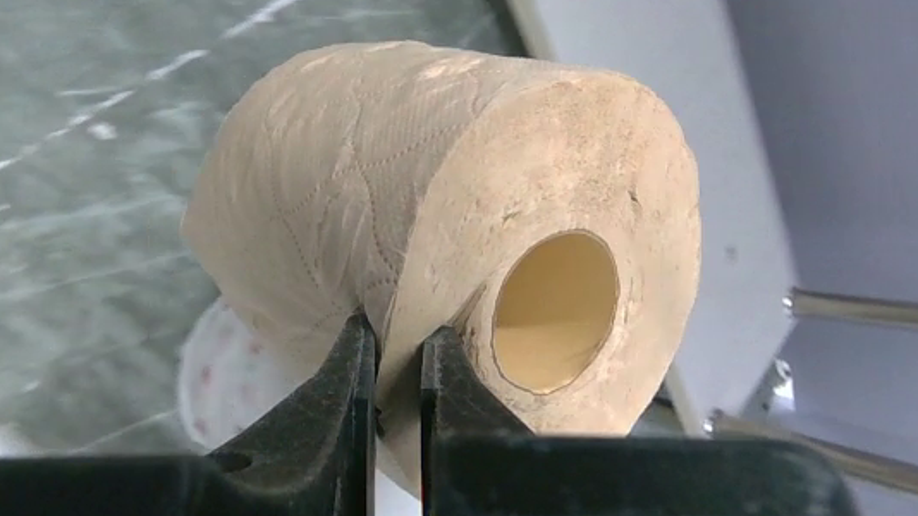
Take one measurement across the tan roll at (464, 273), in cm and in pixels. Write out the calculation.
Physical span ≈ 15.6 cm
Edge pixels: (185, 233), (690, 306)
Span in pixels = √((690 - 185)² + (306 - 233)²) = 510 px
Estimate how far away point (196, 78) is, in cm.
33.4
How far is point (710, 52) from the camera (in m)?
0.51
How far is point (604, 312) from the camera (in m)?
0.17
